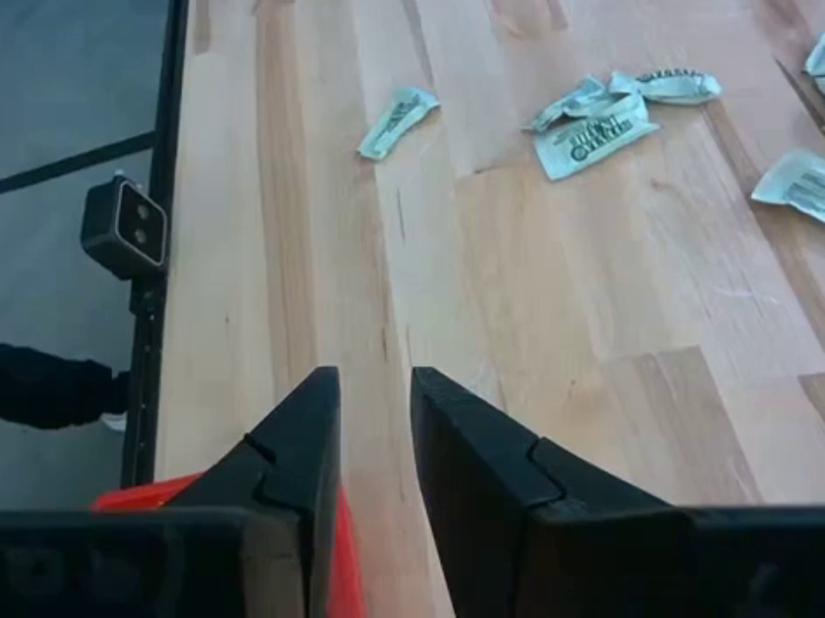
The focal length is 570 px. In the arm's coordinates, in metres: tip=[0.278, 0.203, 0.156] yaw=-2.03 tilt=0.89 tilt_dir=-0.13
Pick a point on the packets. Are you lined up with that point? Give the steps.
Packets: pixel (595, 138)
Going straight down, the gripper lands at: (495, 502)
Gap right in the picture: about 0.075 m
Gap up in the picture: about 0.183 m
Picture right, in the arm's axes = (cos(yaw), sin(yaw)) = (cos(-2.03), sin(-2.03)) = (-0.443, -0.896)
Picture up, in the arm's axes = (-sin(yaw), cos(yaw)) = (0.896, -0.443)
Move = gap right * picture right + gap up * picture up = 0.075 * (-0.443, -0.896) + 0.183 * (0.896, -0.443) = (0.131, -0.148) m
New position = tip + move = (0.278, 0.203) + (0.131, -0.148) = (0.409, 0.055) m
Length of the move = sqrt(0.131^2 + (-0.148)^2) = 0.198 m
Lined up (within 0.02 m)? 0.198 >= 0.02, so no
